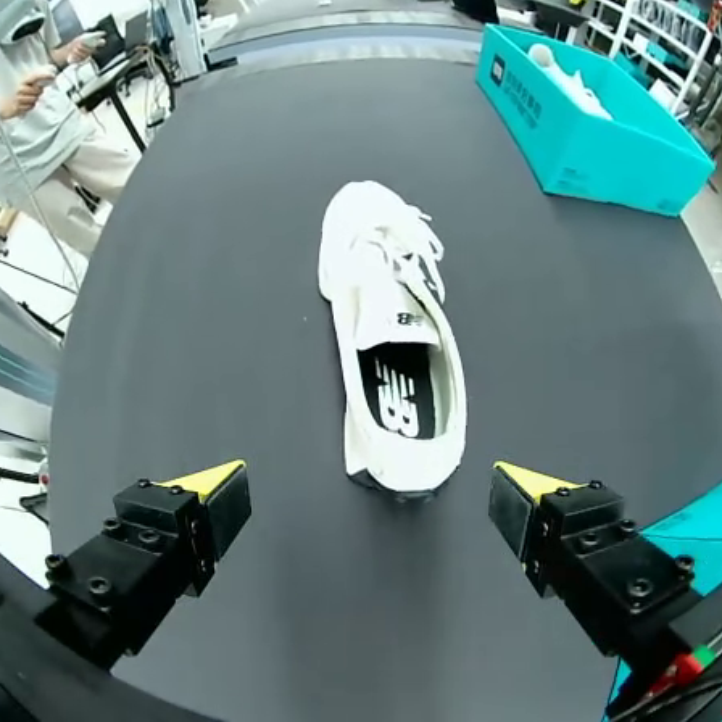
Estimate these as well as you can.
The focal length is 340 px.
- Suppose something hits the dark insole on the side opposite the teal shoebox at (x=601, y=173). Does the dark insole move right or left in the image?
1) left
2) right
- 2) right
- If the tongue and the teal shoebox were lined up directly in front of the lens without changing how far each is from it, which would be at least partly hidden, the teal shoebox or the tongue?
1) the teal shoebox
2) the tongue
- 1) the teal shoebox
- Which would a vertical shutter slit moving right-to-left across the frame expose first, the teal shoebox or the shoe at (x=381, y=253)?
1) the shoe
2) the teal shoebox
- 2) the teal shoebox
